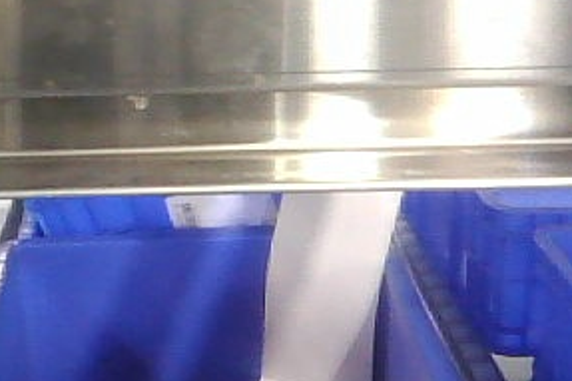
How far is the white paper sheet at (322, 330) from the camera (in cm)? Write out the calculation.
Edges: (268, 320), (376, 339)
Real size ≈ 9.9 cm
Size in the image = √((376 − 268)² + (339 − 320)²) = 110 px
Focal length ≈ 980 px
Distance from the camera = focal length × real size ÷ size in the image = 980 × 9.9 ÷ 110 = 88.2 cm
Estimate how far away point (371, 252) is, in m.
0.832
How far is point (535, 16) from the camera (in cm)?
27.1
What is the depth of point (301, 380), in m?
0.892
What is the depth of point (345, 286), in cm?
84.3
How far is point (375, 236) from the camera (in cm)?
83.3
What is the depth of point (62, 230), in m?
0.925
